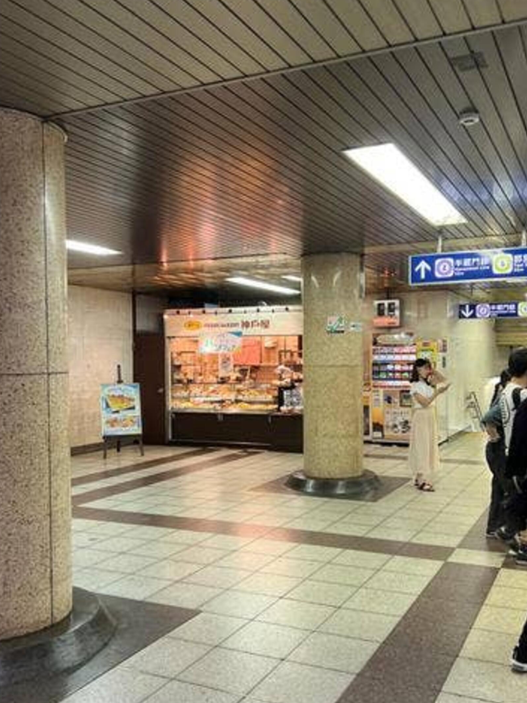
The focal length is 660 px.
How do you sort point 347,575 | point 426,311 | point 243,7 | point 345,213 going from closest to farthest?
point 243,7, point 347,575, point 345,213, point 426,311

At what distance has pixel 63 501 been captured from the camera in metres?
3.73

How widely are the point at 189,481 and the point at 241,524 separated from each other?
2593 mm

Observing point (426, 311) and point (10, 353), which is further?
point (426, 311)

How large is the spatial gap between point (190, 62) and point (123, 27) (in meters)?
0.41

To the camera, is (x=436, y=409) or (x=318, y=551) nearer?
(x=318, y=551)

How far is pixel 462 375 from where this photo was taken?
14117mm

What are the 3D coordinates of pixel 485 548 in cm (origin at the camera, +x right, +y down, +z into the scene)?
(186, 165, 543)

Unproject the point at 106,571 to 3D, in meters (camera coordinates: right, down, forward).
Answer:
(-1.19, 1.67, 5.03)

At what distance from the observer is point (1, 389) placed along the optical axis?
3470 millimetres

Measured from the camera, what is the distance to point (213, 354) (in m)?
12.7

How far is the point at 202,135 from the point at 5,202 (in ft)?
4.38

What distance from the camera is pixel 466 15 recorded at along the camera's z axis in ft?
8.84

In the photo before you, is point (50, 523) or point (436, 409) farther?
point (436, 409)

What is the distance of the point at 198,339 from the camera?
41.7 feet

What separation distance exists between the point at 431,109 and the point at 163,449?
31.4 ft

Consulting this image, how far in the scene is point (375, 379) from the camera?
12553 mm

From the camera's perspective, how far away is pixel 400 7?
2.65 metres

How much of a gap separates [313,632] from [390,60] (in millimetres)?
3080

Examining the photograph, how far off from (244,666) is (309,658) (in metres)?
0.35

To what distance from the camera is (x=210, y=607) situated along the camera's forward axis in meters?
4.20

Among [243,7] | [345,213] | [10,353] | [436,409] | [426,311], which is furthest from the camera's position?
[426,311]

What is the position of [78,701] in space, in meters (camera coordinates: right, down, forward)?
(-0.86, 1.62, 3.05)
